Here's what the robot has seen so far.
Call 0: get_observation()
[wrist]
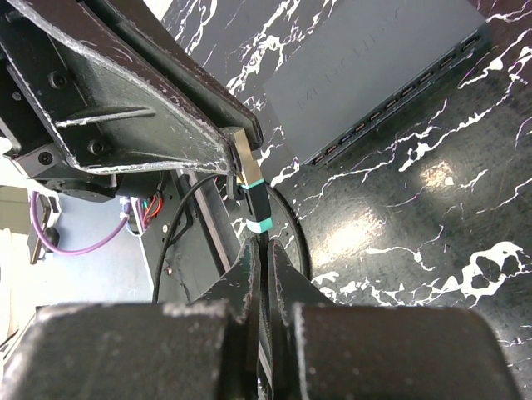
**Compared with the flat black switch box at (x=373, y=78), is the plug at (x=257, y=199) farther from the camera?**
No.

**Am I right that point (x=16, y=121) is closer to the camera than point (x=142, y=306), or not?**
No.

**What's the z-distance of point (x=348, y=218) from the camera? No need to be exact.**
The camera sees point (x=348, y=218) at a depth of 27 cm.

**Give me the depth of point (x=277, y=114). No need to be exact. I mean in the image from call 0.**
The image puts point (x=277, y=114) at a depth of 30 cm.

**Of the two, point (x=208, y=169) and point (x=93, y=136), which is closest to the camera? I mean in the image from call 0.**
Measured from the camera, the closer of point (x=208, y=169) and point (x=93, y=136) is point (x=208, y=169).

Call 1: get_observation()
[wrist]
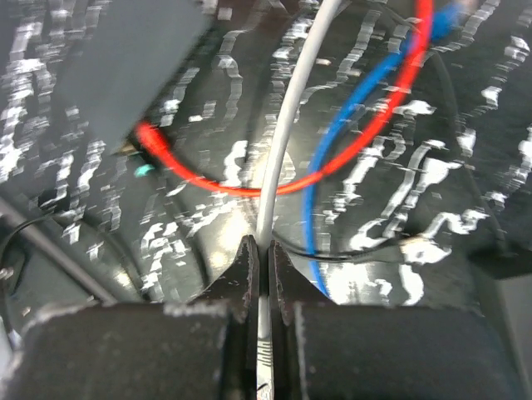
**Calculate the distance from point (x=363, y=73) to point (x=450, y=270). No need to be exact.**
Point (x=450, y=270) lies at a distance from point (x=363, y=73) of about 16 cm.

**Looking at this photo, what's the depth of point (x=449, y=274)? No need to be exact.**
The distance between the lens and point (x=449, y=274) is 24 cm.

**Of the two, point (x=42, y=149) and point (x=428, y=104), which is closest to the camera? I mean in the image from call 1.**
Of point (x=42, y=149) and point (x=428, y=104), the lower depth value goes to point (x=428, y=104).

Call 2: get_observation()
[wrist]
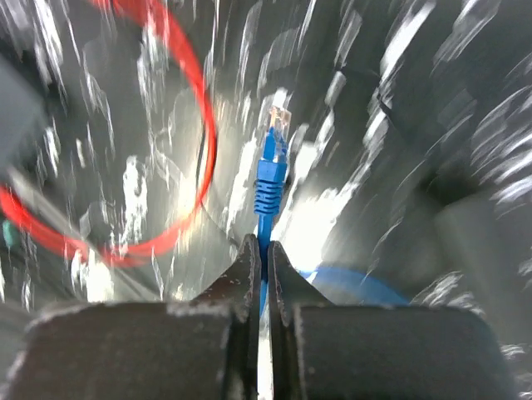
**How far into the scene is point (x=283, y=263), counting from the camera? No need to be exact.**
The scene depth at point (x=283, y=263) is 11 cm.

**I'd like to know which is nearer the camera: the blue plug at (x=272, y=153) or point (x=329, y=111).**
Between the blue plug at (x=272, y=153) and point (x=329, y=111), the one more in the foreground is the blue plug at (x=272, y=153).

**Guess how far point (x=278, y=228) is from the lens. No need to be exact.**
Point (x=278, y=228) is at a depth of 28 cm.

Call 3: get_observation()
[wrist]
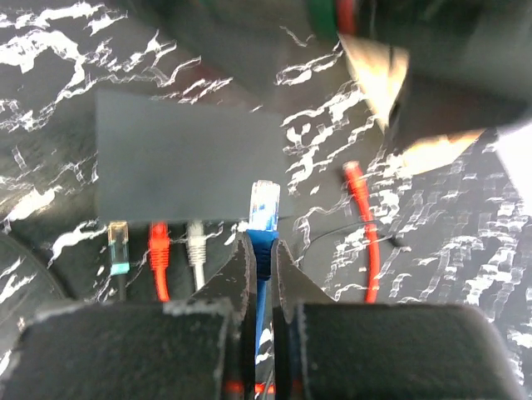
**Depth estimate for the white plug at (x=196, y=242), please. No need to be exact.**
The scene depth at the white plug at (x=196, y=242) is 26 cm.

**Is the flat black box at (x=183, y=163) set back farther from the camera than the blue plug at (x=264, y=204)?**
Yes.

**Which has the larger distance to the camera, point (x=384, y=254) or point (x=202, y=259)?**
Of point (x=384, y=254) and point (x=202, y=259), the more remote from the camera is point (x=384, y=254).

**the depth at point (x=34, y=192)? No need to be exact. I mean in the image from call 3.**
The distance from the camera to point (x=34, y=192) is 22 cm.

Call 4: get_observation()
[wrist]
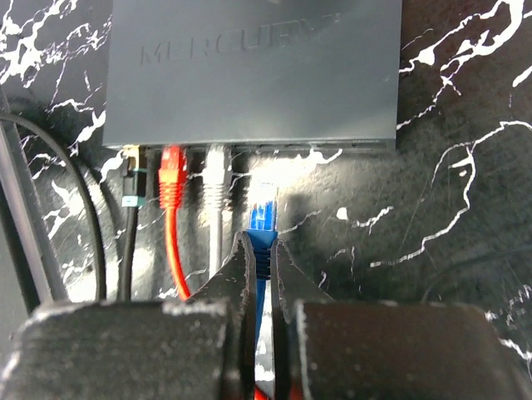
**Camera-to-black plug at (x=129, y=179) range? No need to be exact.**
The scene depth at the black plug at (x=129, y=179) is 19 cm.

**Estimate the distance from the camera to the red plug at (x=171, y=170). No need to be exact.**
From the viewpoint of this photo, the red plug at (x=171, y=170) is 18 cm away.

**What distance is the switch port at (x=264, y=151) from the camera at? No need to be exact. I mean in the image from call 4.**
Seen from the camera, the switch port at (x=264, y=151) lies at a depth of 18 cm.

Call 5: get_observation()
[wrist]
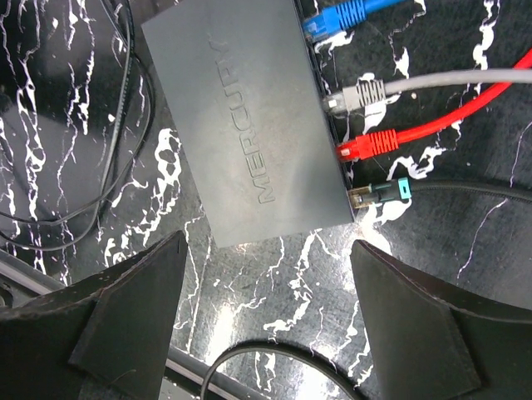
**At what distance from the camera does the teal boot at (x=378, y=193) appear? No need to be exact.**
The camera's distance to the teal boot at (x=378, y=193) comes out to 19 cm.

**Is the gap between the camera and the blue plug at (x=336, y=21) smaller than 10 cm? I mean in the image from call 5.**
No.

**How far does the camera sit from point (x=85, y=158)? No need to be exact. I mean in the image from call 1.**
The z-distance from the camera to point (x=85, y=158) is 36 cm.

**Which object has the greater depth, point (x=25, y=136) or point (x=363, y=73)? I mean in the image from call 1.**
As for point (x=25, y=136) and point (x=363, y=73), the farther away is point (x=25, y=136).

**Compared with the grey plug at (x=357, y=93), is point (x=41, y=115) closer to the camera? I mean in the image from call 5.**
No.

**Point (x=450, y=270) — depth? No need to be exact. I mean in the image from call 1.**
The estimated depth of point (x=450, y=270) from the camera is 24 cm.

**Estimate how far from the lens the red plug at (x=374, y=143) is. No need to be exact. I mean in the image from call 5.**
The red plug at (x=374, y=143) lies at roughly 19 cm from the camera.

